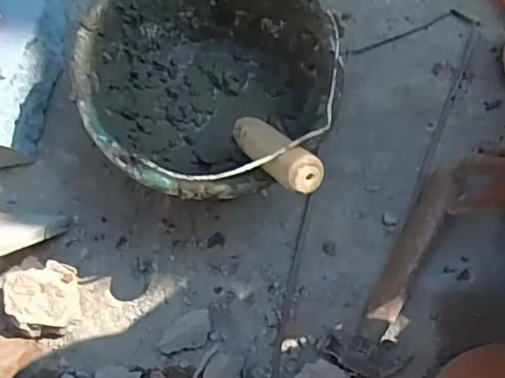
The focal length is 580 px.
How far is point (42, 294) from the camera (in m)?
0.621
